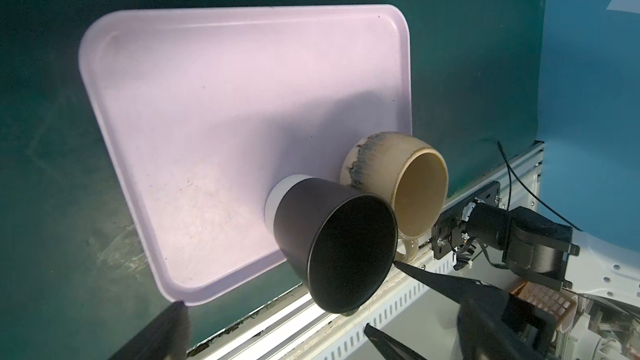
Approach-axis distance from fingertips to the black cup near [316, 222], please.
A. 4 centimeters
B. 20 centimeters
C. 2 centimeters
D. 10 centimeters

D

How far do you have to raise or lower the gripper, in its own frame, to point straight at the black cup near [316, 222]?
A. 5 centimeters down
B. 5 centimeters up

A

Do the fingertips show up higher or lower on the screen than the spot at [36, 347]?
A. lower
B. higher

B

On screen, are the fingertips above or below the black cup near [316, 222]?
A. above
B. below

B

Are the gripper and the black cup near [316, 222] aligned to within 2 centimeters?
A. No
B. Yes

A

